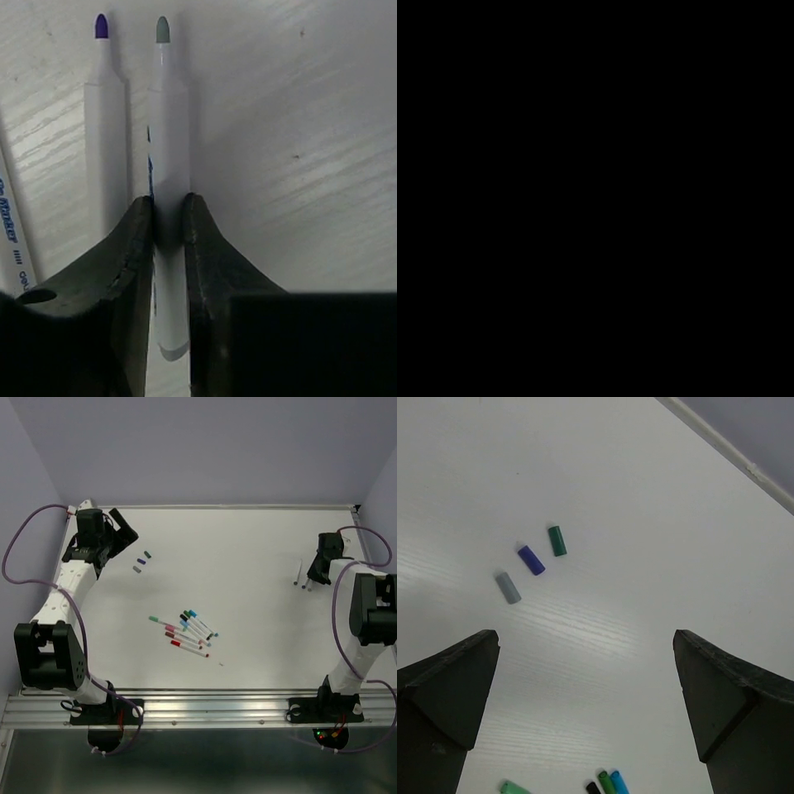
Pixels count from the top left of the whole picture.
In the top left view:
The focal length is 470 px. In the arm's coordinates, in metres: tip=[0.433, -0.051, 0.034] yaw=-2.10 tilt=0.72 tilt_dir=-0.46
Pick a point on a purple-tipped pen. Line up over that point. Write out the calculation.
Purple-tipped pen: pixel (107, 133)
Where the gripper would land: (170, 207)
Error right in the picture ≈ -0.019 m
Error up in the picture ≈ 0.025 m
Picture right, in the arm's axes = (cos(yaw), sin(yaw)) = (cos(-2.10), sin(-2.10)) = (-0.505, -0.863)
Picture up, in the arm's axes = (-sin(yaw), cos(yaw)) = (0.863, -0.505)
Move = error right × picture right + error up × picture up = -0.019 × (-0.505, -0.863) + 0.025 × (0.863, -0.505) = (0.031, 0.004) m
New position = tip + move = (0.433, -0.051) + (0.031, 0.004) = (0.464, -0.047) m
Distance to move = √(0.031² + 0.004²) = 0.031 m
Lined up before the move (within 0.02 m)? 0.031 ≥ 0.02, so no
